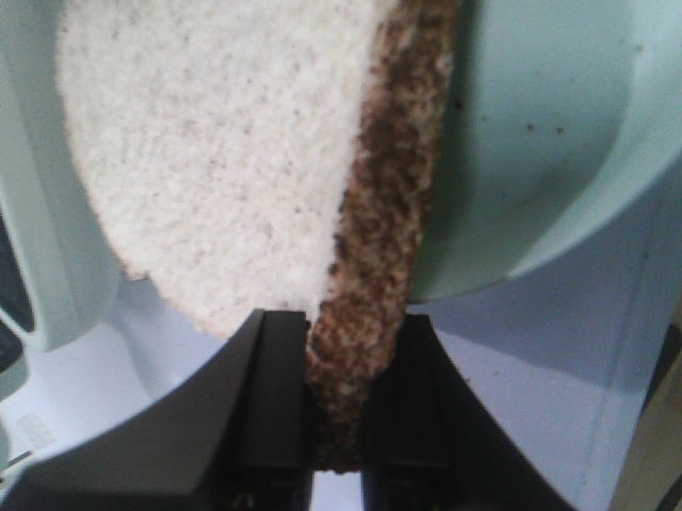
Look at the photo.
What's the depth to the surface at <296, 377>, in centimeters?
9.2 centimeters
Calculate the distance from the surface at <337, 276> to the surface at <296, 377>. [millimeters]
21 millimeters
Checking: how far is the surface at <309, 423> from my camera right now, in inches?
3.4 inches
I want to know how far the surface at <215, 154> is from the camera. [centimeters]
13.9 centimeters
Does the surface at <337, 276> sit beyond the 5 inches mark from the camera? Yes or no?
no
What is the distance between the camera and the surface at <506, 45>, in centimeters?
10.3 centimeters
